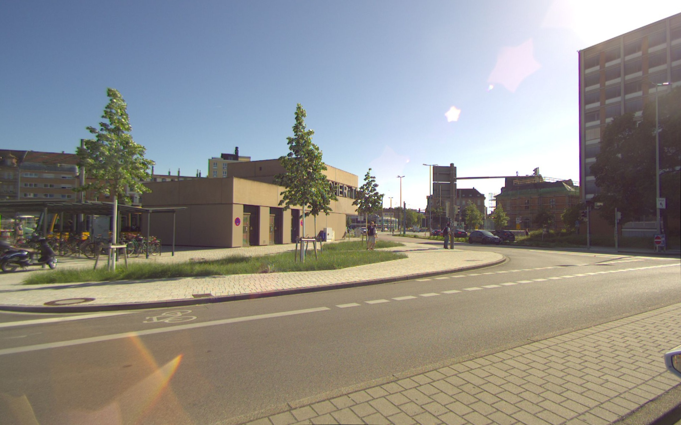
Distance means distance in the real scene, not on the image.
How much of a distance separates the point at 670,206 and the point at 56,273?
5442 cm

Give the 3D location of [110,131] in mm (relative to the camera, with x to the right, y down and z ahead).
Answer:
(-7648, -2639, 11504)

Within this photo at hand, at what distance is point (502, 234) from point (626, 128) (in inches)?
759

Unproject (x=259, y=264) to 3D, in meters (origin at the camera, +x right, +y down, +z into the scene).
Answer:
(-2.98, 1.69, 12.46)

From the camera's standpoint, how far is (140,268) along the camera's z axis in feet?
36.1

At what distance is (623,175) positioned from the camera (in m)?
42.6

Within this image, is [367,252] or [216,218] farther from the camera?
[216,218]

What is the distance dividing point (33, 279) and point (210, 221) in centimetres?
1406

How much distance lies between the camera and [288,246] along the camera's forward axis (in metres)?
23.7

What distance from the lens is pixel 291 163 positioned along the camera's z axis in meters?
13.9

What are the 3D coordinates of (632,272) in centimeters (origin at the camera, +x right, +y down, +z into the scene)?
(881, 168, 1064)

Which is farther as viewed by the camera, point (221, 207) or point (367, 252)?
point (221, 207)

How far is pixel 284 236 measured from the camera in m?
28.7

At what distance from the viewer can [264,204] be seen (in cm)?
2645

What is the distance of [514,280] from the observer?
9.17 m

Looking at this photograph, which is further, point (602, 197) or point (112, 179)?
point (602, 197)

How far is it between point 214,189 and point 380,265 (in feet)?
51.6

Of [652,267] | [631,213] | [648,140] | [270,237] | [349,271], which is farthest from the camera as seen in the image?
[631,213]

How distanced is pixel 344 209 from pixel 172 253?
2344cm

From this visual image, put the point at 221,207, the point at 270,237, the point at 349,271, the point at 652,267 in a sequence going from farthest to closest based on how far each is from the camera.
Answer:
the point at 270,237
the point at 221,207
the point at 652,267
the point at 349,271

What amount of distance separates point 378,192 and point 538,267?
1551cm

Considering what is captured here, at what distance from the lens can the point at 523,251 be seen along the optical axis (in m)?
20.2

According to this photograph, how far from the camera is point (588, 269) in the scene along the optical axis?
11552 millimetres
